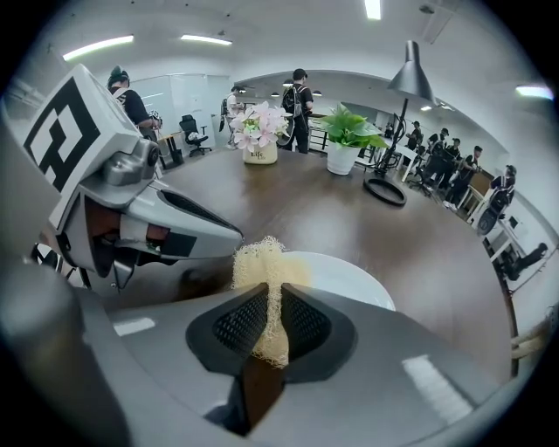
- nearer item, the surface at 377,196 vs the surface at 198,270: The surface at 198,270.
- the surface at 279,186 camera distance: 31.6 cm.
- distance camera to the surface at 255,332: 8.1 cm.
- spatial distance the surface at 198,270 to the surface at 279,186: 24.6 cm.
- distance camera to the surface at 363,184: 35.5 cm.
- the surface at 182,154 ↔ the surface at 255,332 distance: 453.1 cm.
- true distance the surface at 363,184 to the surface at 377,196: 6.6 cm.
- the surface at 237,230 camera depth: 12.6 cm.
